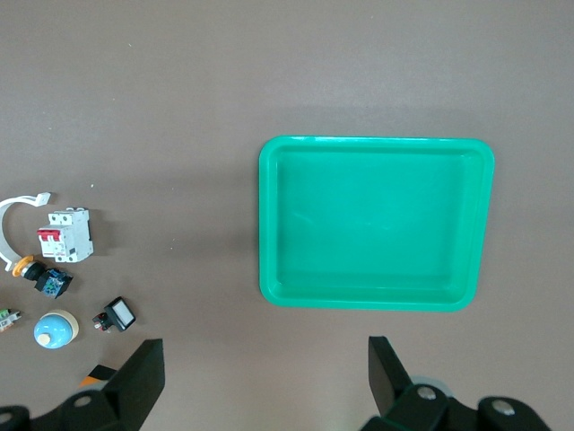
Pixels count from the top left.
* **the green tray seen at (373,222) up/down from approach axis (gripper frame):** 0.008 metres up.
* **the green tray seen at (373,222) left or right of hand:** Right.
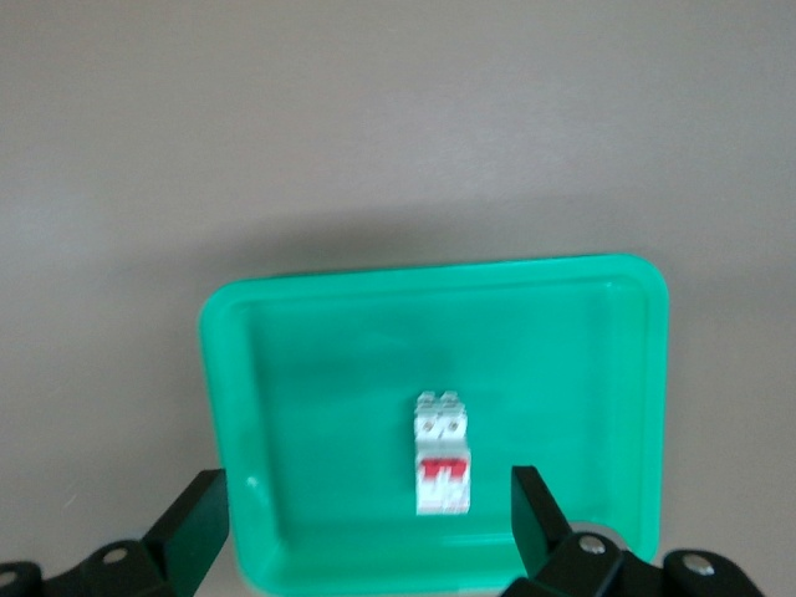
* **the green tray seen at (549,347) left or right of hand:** Right.
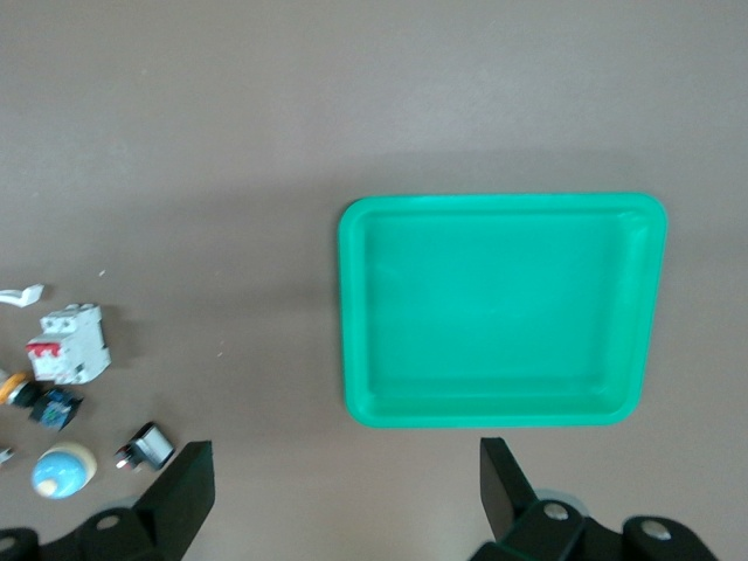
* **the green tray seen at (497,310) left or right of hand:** Right.
